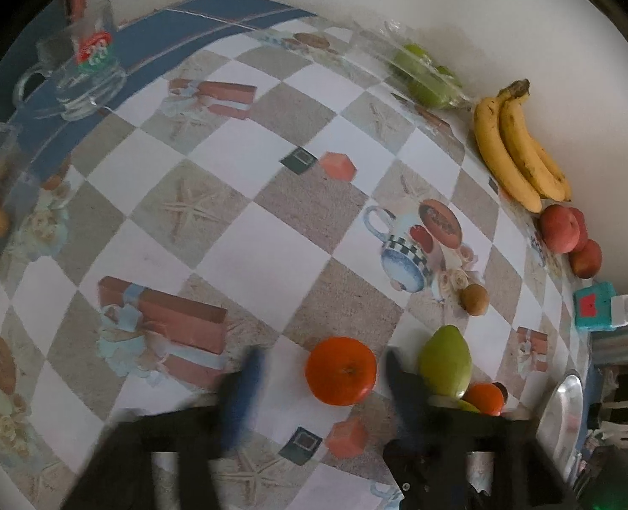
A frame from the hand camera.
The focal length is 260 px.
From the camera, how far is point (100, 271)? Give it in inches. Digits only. 5.0
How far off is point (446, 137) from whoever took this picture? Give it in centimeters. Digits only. 25.5
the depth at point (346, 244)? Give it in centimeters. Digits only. 17.8
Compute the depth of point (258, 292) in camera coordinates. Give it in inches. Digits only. 6.0
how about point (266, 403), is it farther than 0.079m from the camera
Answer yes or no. Yes
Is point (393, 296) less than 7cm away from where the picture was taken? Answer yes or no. No
